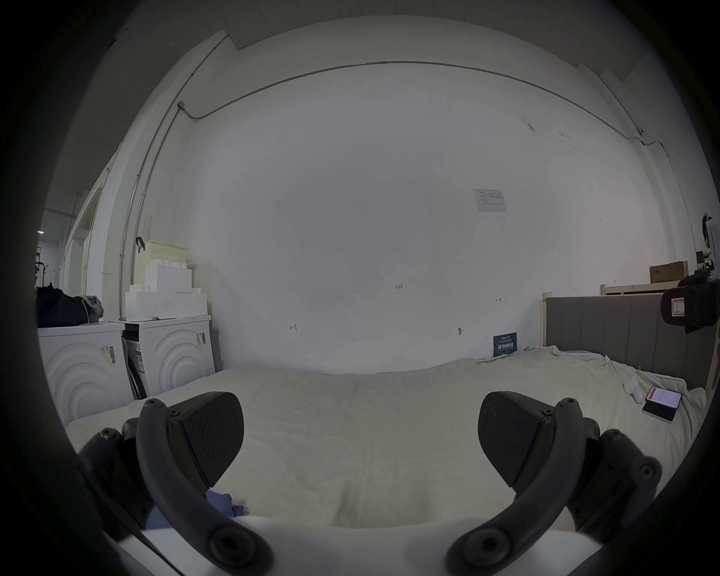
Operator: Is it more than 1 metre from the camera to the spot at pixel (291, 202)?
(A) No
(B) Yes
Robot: (B)
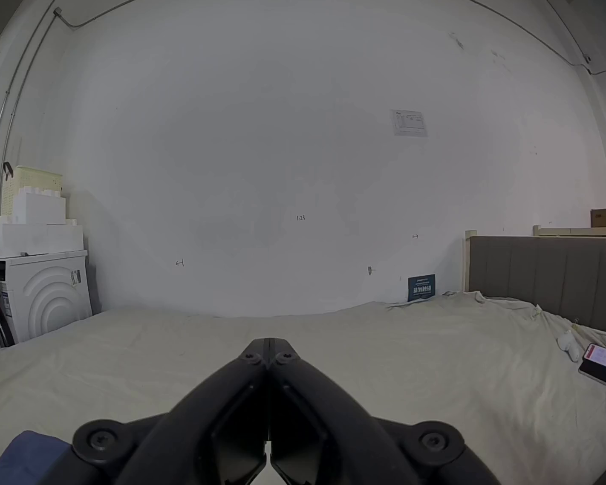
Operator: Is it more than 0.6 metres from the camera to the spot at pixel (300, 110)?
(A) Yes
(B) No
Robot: (A)
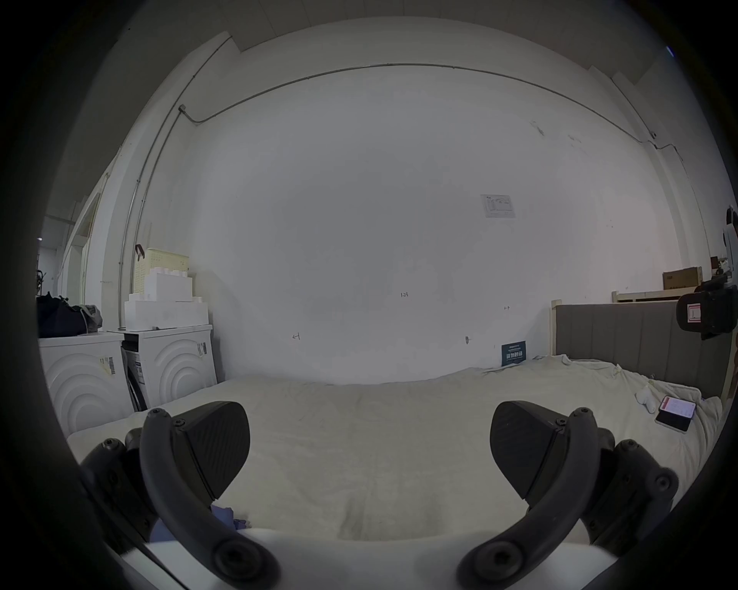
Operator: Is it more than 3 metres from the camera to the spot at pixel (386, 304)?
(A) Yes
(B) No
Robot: (B)
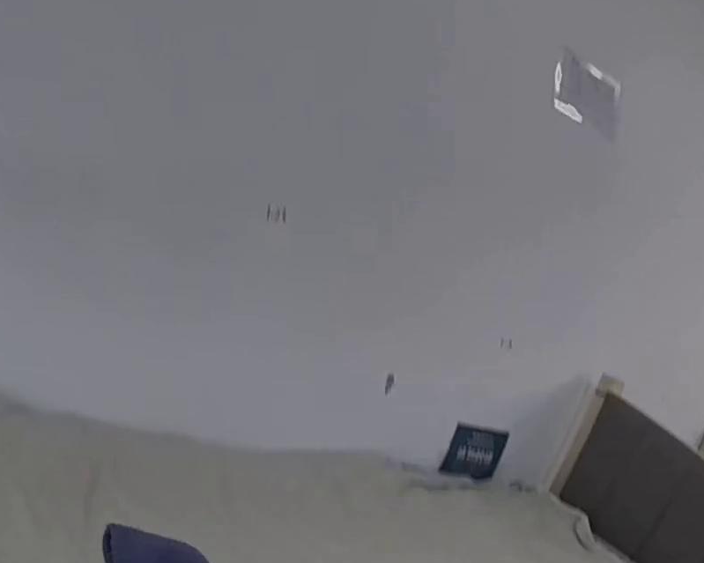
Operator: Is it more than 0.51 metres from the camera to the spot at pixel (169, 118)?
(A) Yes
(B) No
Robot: (A)
